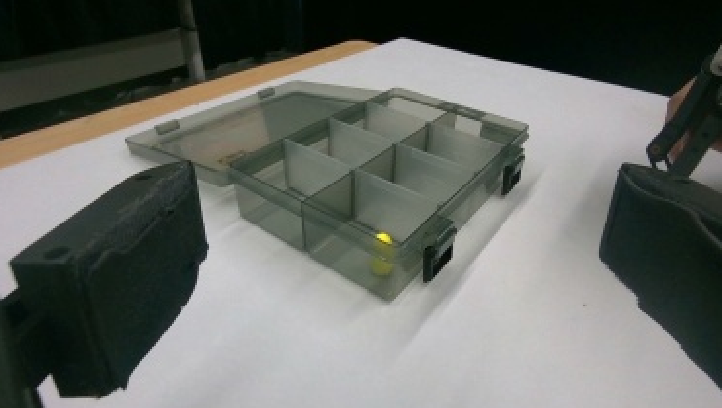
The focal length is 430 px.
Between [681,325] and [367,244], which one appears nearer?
[681,325]

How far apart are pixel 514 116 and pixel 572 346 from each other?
30.5 cm

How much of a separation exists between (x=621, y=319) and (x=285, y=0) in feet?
8.699

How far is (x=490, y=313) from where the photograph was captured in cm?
23.0

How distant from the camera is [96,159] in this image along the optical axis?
0.351m

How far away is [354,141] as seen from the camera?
322mm

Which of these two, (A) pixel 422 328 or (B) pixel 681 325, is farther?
(A) pixel 422 328

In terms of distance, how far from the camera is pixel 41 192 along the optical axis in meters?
0.312

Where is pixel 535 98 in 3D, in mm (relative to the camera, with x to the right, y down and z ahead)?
(213, -129, 506)

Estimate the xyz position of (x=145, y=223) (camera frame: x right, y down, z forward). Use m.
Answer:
(-0.037, 0.003, 0.073)

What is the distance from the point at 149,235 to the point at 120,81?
1.960 meters

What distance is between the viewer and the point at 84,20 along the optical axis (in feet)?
5.325

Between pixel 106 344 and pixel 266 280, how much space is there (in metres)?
0.185

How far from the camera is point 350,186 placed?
0.271 m

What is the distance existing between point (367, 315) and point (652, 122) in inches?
17.03

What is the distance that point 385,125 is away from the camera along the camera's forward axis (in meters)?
0.359

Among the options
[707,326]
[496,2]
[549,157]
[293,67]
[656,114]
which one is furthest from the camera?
[496,2]

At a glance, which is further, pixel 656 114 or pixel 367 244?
pixel 656 114

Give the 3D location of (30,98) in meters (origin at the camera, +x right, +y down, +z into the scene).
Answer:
(-1.160, -0.371, 1.502)

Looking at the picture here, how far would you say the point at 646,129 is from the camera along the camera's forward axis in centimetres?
44.9

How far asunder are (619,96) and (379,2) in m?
1.113

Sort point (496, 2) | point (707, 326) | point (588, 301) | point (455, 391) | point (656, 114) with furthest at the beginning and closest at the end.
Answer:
point (496, 2), point (656, 114), point (588, 301), point (455, 391), point (707, 326)

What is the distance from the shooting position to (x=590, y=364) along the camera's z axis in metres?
0.205
